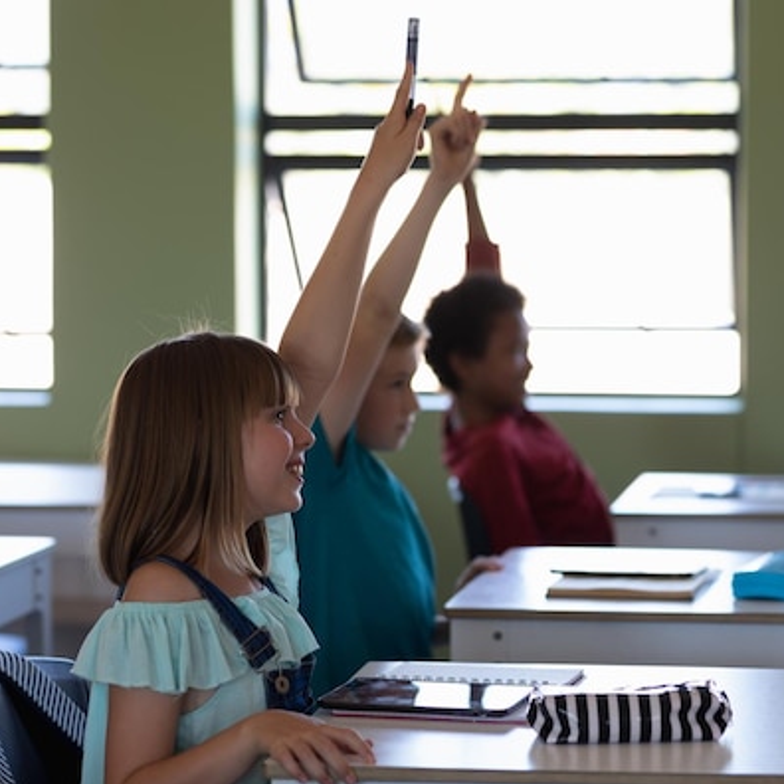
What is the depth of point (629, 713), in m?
2.041
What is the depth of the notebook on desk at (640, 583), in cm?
319.3
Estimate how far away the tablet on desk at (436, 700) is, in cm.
220.3
